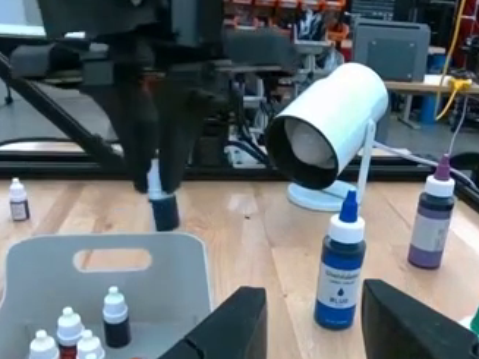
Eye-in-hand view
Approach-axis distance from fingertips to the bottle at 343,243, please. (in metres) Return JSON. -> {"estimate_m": 0.23}
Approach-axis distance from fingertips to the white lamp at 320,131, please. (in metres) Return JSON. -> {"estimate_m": 0.41}
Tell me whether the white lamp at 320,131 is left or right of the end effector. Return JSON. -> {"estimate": "right"}
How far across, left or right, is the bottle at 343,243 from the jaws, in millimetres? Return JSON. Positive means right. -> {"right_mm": 44}
